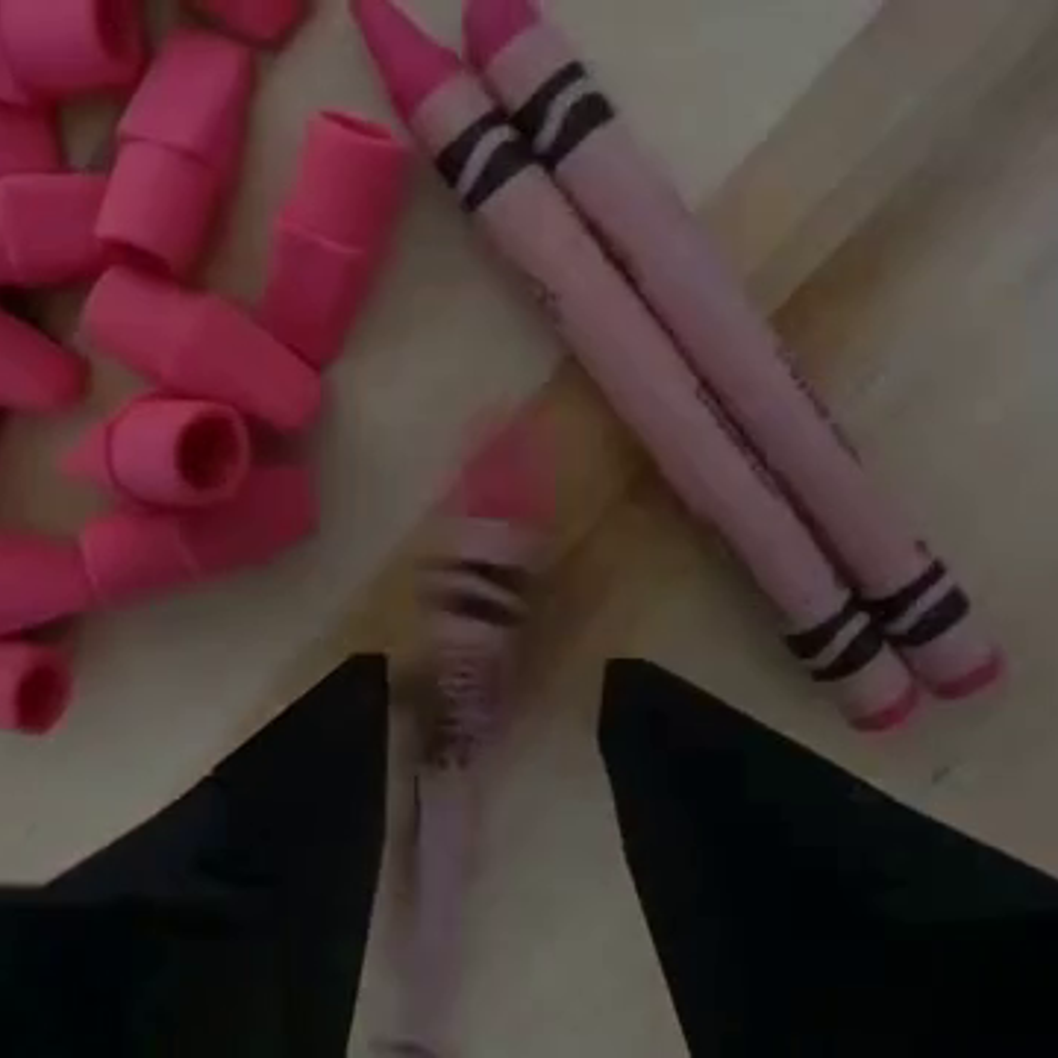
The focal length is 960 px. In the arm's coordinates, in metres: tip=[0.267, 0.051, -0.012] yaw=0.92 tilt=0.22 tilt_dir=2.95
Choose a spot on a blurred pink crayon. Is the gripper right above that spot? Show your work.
Blurred pink crayon: pixel (468, 636)
Spot straight below the gripper: (508, 702)
Offset right in the picture ~ -0.004 m
Offset up in the picture ~ 0.009 m
Picture right, in the arm's axes = (cos(yaw), sin(yaw)) = (cos(0.92), sin(0.92)) = (0.606, 0.796)
Picture up, in the arm's axes = (-sin(yaw), cos(yaw)) = (-0.796, 0.606)
Move = offset right * picture right + offset up * picture up = -0.004 * (0.606, 0.796) + 0.009 * (-0.796, 0.606) = (-0.010, 0.002) m
Target = tip + move = (0.267, 0.051) + (-0.010, 0.002) = (0.257, 0.053) m
Distance to move = sqrt((-0.010)**2 + 0.002**2) = 0.010 m
Lined up (within 0.02 m)? 0.010 < 0.02, so yes
